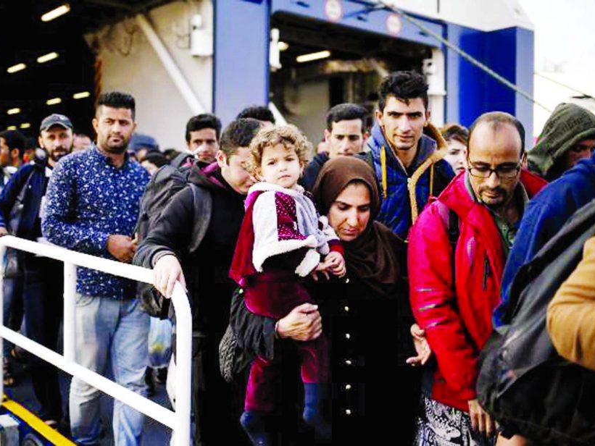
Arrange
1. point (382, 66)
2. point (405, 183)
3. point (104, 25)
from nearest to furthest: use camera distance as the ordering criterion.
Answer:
point (405, 183)
point (104, 25)
point (382, 66)

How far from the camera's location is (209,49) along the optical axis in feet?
24.0

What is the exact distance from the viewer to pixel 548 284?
1326 millimetres

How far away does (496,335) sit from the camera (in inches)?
62.5

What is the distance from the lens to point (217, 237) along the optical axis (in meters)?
2.49

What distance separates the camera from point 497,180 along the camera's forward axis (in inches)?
73.4

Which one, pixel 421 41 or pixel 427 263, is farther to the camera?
pixel 421 41

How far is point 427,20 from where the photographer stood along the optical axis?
10265 millimetres

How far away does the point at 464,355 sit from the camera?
1.85 metres

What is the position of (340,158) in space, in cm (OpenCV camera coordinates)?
(16, -24, 228)

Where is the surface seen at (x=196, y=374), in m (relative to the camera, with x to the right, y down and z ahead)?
(-0.42, 0.63, 2.56)

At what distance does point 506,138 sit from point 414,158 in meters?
0.87

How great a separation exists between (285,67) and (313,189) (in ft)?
41.4

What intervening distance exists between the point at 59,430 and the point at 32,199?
142 cm

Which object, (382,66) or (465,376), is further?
(382,66)

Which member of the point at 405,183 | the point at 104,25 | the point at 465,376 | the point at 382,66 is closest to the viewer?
the point at 465,376

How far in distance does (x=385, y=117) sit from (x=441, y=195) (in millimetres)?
737

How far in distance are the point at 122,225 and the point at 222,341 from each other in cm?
123

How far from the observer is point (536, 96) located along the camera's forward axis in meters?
14.4

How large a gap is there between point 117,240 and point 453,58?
8.91m

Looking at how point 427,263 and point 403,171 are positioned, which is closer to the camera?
point 427,263

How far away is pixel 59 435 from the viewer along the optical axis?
2.72 metres

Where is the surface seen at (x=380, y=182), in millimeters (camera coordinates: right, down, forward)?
(354, -174, 2620)
